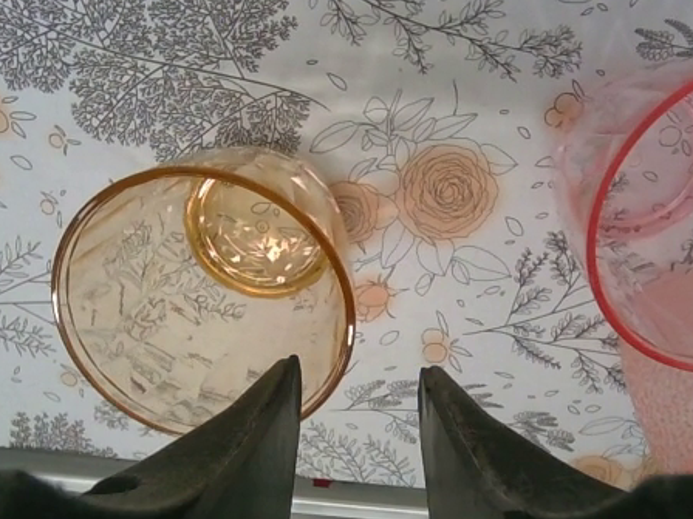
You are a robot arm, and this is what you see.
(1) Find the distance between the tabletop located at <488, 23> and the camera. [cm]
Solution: 21.8 cm.
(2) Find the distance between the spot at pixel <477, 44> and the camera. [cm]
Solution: 22.1 cm.
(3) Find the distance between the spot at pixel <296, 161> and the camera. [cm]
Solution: 23.6 cm.
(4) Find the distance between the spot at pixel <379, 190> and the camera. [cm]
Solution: 24.3 cm.
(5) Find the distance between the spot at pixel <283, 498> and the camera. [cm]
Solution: 11.1 cm.
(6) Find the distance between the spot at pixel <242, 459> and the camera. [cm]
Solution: 8.5 cm.
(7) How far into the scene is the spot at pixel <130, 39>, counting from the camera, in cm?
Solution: 23.0 cm.
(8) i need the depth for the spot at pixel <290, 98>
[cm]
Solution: 23.3 cm.
